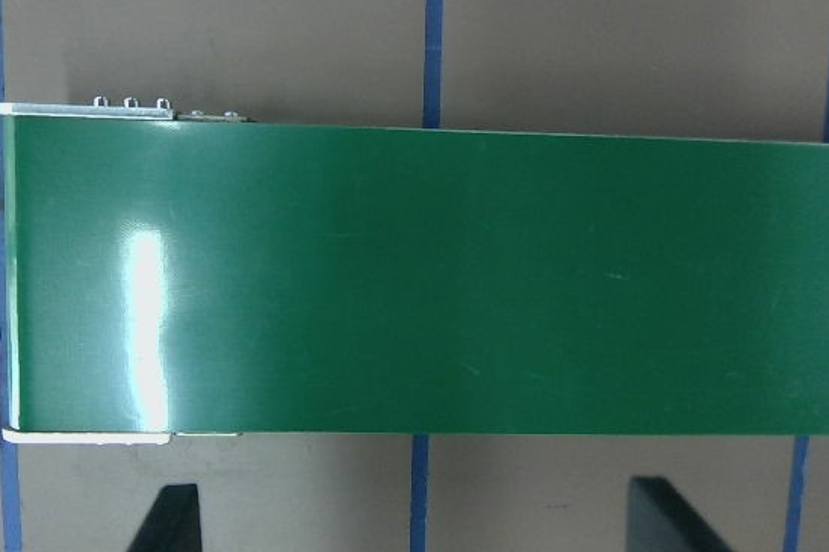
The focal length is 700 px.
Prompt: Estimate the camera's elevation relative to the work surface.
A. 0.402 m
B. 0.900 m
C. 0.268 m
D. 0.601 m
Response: A.

